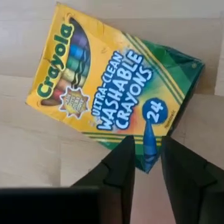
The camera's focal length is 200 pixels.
If I want the fingers aimed exactly at the yellow-green crayon box at x=113, y=87, how do I shift them without going forward? Reply in plain English.
2.0 cm to the left and 2.8 cm up to line up with the yellow-green crayon box at x=113, y=87.
how far forward along the gripper's pointing direction is the yellow-green crayon box at x=113, y=87 relative to the finger tips
Tell me briefly.
Approximately 1.4 cm.
